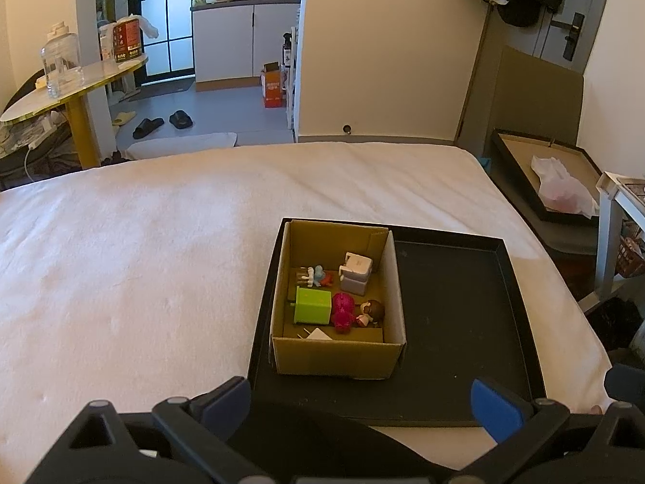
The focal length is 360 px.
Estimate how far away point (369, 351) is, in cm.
37.9
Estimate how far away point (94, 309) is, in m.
0.452
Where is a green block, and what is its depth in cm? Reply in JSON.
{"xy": [313, 302], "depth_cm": 44.9}
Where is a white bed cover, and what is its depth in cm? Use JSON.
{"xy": [123, 279], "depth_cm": 49.8}
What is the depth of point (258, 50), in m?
2.107
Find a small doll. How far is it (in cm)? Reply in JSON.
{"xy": [372, 309], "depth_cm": 47.6}
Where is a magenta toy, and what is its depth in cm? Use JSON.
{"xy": [342, 302], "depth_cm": 47.3}
